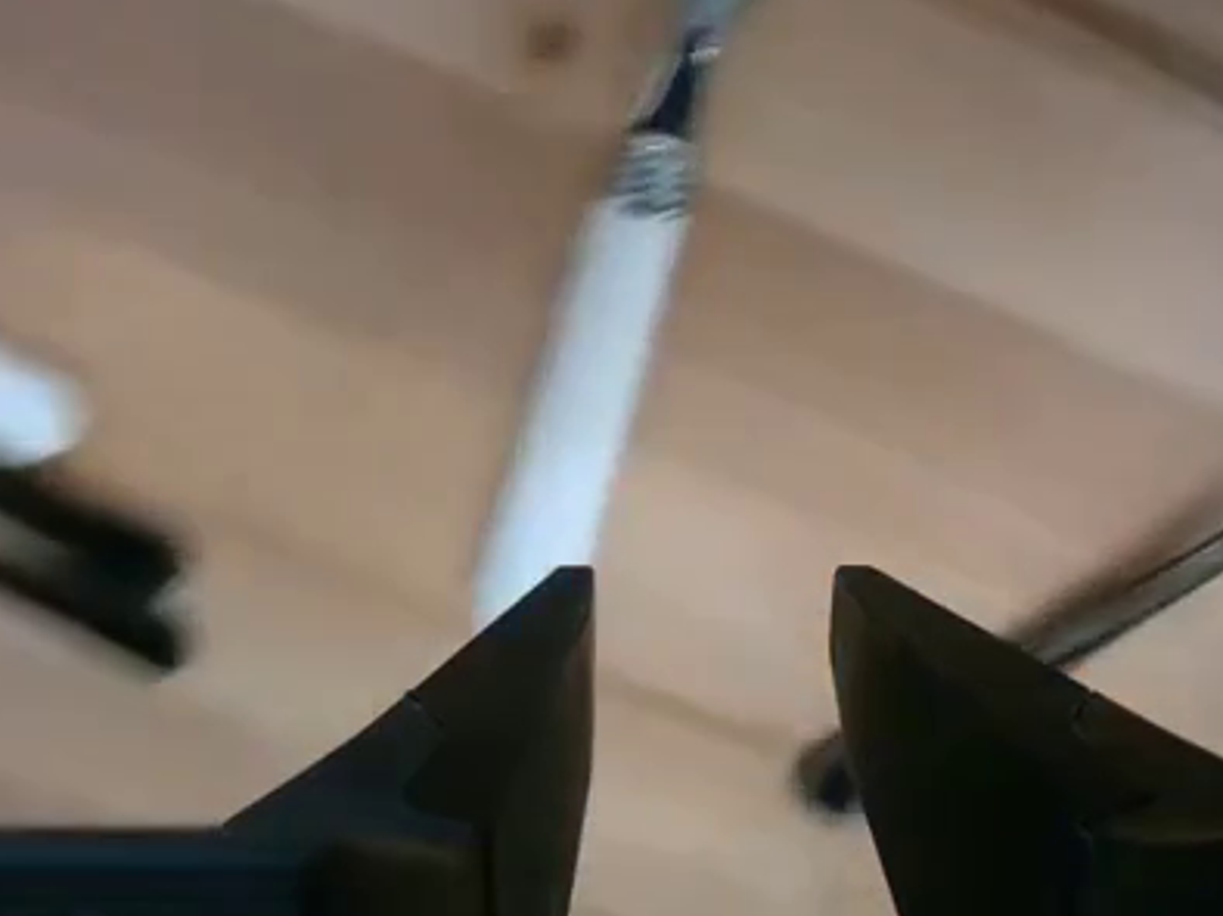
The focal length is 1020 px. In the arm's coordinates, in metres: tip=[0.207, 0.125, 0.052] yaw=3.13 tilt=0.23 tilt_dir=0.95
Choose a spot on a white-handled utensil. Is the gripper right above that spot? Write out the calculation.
White-handled utensil: pixel (585, 361)
Where the gripper would land: (762, 364)
Offset right in the image ~ -0.028 m
Offset up in the image ~ 0.001 m
Image right, in the arm's axes = (cos(yaw), sin(yaw)) = (cos(3.13), sin(3.13)) = (-1.000, 0.012)
Image up, in the arm's axes = (-sin(yaw), cos(yaw)) = (-0.012, -1.000)
Move = offset right * image right + offset up * image up = -0.028 * (-1.000, 0.012) + 0.001 * (-0.012, -1.000) = (0.028, -0.001) m
Goal = tip + move = (0.207, 0.125) + (0.028, -0.001) = (0.235, 0.124) m
Length of the move = sqrt(0.028**2 + (-0.001)**2) = 0.028 m
Lined up (within 0.02 m)? 0.028 >= 0.02, so no
